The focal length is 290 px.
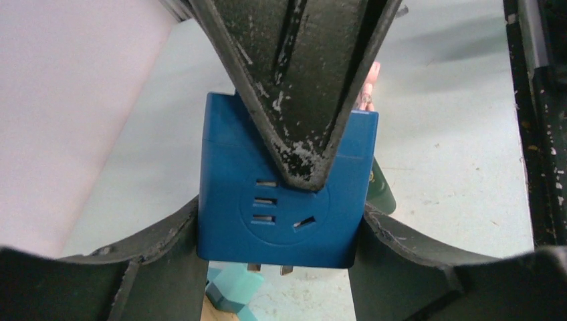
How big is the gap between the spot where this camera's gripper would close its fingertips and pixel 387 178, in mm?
204

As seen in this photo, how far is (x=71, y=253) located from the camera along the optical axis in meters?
0.529

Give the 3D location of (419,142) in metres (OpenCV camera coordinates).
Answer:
(0.149, -0.021, 0.319)

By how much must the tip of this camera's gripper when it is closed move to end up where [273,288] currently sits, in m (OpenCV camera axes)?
(-0.011, 0.125, 0.171)

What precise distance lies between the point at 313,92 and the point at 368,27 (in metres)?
0.023

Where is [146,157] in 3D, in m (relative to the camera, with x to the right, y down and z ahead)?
(-0.270, -0.007, 0.554)

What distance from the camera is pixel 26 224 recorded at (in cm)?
50.6

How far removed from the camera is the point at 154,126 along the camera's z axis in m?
0.591

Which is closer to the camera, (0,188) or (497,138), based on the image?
(497,138)

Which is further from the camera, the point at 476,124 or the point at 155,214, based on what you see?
the point at 155,214

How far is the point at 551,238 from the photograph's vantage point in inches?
9.19

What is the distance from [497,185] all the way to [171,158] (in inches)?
18.69

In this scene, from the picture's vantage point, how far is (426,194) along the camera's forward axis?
0.954 feet

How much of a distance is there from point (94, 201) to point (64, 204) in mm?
52

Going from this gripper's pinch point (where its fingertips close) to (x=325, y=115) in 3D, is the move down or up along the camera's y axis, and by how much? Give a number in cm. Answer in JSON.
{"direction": "up", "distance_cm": 3.1}

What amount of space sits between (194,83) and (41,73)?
0.891 feet

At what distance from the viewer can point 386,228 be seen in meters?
0.093

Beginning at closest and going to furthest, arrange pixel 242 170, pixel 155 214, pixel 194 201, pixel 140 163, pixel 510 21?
1. pixel 242 170
2. pixel 194 201
3. pixel 510 21
4. pixel 155 214
5. pixel 140 163

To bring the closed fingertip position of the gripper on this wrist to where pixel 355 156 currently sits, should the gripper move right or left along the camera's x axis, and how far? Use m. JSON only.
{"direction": "right", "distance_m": 0.026}

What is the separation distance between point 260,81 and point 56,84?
647 millimetres

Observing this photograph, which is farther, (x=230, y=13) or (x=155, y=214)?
(x=155, y=214)

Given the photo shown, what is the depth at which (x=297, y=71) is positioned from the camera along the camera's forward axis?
8.1cm

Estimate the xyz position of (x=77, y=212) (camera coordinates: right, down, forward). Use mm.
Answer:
(-420, 103, 575)

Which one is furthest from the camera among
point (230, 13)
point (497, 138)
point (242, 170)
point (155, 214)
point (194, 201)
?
point (155, 214)

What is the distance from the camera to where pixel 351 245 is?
105mm

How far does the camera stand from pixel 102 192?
568mm

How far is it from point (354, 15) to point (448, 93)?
0.306m
